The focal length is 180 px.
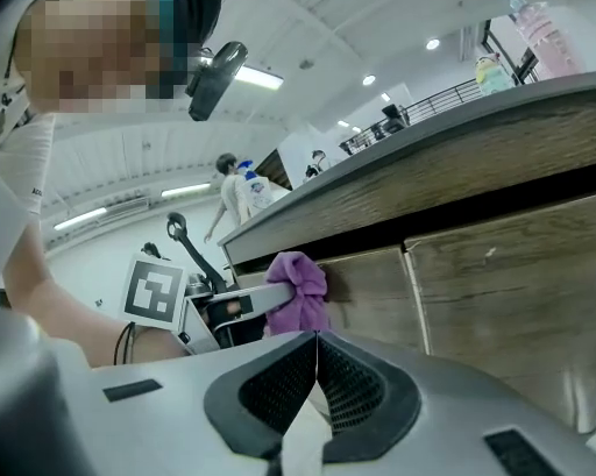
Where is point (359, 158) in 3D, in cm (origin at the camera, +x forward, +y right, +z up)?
(14.2, 5.2, 7.0)

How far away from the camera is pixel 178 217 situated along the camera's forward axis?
42.89 inches

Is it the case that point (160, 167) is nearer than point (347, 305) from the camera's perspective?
No

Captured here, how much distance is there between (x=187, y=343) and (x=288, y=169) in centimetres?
403.2

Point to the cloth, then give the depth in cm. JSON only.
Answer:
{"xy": [300, 290], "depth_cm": 22.1}

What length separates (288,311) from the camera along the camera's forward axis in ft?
0.700

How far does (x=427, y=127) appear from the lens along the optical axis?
97mm

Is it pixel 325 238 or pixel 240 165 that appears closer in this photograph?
pixel 325 238

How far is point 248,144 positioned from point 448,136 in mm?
4267

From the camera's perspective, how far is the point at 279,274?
0.217m

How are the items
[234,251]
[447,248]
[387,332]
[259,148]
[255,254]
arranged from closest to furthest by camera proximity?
[447,248]
[387,332]
[255,254]
[234,251]
[259,148]

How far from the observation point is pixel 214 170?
382.5cm

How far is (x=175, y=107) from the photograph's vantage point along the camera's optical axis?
1.844m

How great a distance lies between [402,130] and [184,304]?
23.9 centimetres

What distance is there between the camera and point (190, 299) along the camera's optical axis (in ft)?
0.495

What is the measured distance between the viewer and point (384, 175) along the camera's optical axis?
0.450ft

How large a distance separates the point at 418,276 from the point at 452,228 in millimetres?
56

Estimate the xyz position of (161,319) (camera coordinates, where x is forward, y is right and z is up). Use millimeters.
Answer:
(134, -128, -73)

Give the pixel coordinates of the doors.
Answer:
(503,296)
